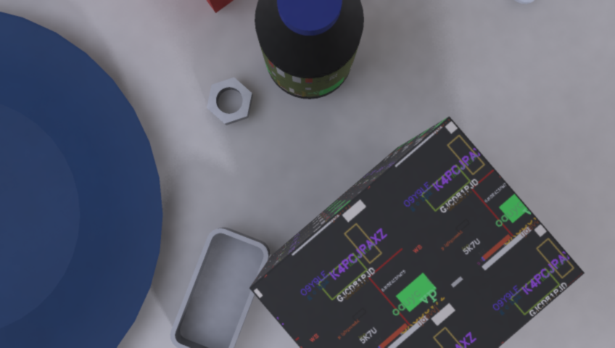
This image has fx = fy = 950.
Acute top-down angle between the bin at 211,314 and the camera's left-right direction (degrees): 69
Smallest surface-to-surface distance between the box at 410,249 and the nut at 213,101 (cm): 7.6
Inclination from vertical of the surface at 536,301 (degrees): 90
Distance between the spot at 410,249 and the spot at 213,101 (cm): 24.6
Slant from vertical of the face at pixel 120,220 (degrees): 70
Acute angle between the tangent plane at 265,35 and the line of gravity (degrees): 24
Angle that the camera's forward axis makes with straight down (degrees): 2
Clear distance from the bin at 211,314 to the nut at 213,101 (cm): 6.5
